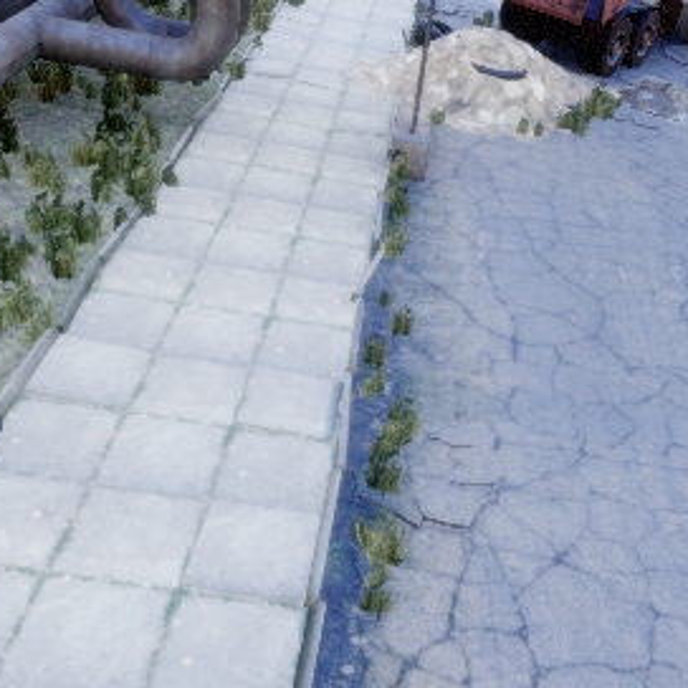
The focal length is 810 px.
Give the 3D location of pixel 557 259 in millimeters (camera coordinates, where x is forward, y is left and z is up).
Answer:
(11527, -3058, 1124)

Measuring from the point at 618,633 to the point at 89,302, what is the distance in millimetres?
6504

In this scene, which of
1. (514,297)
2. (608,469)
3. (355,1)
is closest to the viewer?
(608,469)

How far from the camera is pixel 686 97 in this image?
19.0 meters

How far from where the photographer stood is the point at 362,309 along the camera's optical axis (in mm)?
9640

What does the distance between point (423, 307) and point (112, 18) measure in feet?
23.6

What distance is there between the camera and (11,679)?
17.7ft

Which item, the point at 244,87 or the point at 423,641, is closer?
the point at 423,641

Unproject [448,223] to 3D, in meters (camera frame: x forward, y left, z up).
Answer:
(12.04, -1.57, 1.65)

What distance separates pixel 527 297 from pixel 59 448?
6.05 m

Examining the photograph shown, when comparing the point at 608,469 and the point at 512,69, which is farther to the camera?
the point at 512,69

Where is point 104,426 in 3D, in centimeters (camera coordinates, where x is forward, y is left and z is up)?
(764, 217, -81)

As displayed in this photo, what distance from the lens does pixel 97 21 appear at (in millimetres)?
17598

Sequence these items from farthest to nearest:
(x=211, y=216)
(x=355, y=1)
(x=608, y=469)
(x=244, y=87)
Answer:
(x=355, y=1)
(x=244, y=87)
(x=211, y=216)
(x=608, y=469)

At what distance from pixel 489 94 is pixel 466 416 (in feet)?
31.0

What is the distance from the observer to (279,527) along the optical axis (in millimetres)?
6725

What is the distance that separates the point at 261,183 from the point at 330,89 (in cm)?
455

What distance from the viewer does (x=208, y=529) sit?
6.66m

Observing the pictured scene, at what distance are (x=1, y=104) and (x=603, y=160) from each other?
32.1ft

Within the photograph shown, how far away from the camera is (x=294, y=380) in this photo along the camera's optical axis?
333 inches

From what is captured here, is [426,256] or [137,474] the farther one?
[426,256]

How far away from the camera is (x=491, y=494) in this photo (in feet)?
24.2

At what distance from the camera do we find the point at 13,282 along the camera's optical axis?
8.62 meters
